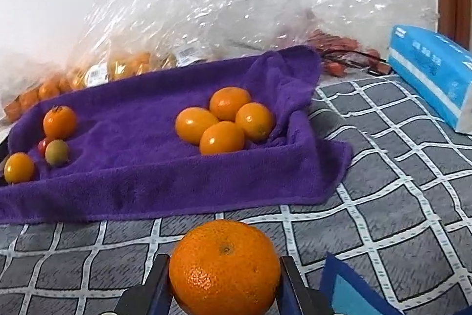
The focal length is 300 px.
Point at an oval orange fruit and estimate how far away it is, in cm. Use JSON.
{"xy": [225, 274], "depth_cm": 9.5}
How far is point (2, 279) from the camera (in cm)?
17.0
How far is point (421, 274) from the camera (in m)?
0.128
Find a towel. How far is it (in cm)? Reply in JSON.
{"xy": [130, 168], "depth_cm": 18.7}
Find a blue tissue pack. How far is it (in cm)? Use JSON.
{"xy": [464, 90], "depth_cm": 18.4}
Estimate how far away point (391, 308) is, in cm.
12.2
